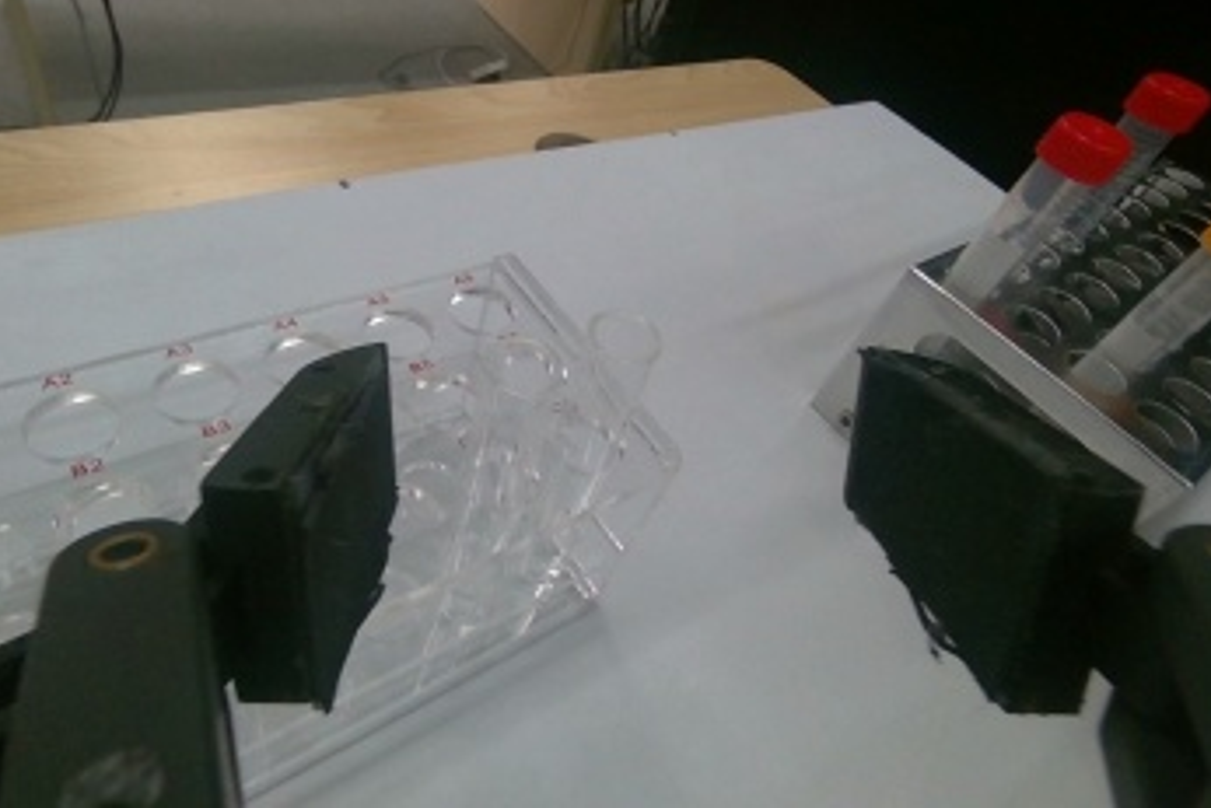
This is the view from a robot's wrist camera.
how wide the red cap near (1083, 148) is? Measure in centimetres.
2.0 centimetres, roughly.

